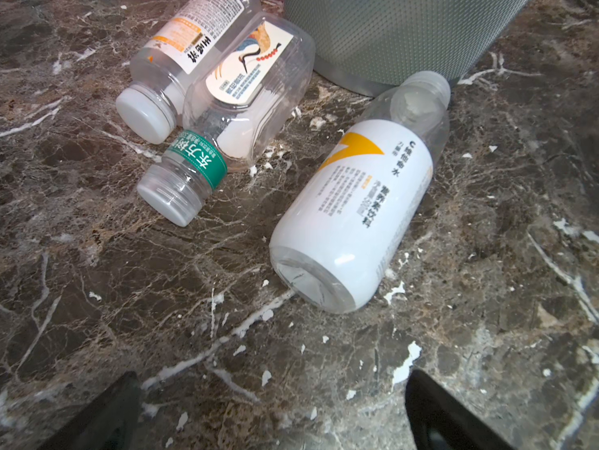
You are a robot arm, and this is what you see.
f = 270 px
**gripper needs to line up with the white-labelled bottle at column 341, row 227 — move left or right?**
Right.

**is the bird-label bottle at column 239, row 102 on the right or left of the robot hand in this shot?**
Left.

**As seen in the frame, should the white-labelled bottle at column 341, row 227 be carried up or down to reach the bird-label bottle at column 239, row 102?**
Up.

